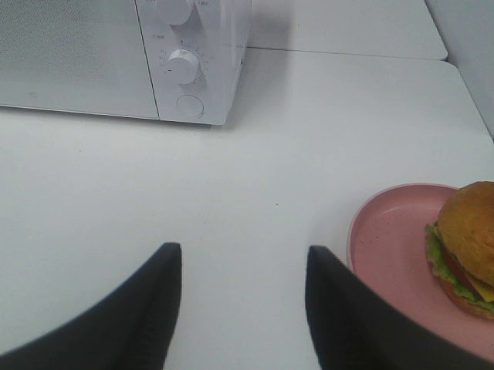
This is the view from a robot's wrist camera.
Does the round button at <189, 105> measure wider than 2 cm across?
yes
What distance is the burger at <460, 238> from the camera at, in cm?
34.8 cm
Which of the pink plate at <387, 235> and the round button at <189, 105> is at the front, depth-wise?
the pink plate
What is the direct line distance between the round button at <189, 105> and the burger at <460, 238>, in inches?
13.3 in
